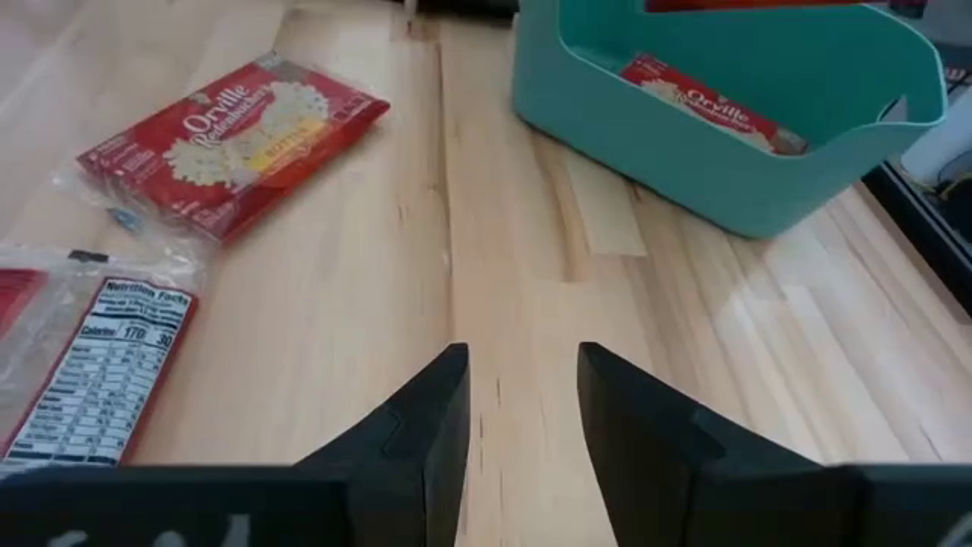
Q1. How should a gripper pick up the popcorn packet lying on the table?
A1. Gently, by its edges

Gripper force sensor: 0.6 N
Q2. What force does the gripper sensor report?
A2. 0.6 N

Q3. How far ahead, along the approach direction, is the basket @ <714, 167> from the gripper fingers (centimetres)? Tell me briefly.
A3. 23.5 cm or so.

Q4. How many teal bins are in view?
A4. One

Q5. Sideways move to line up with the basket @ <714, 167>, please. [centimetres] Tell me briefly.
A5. 14.3 cm right or so.

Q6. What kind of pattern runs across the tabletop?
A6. Wood grain

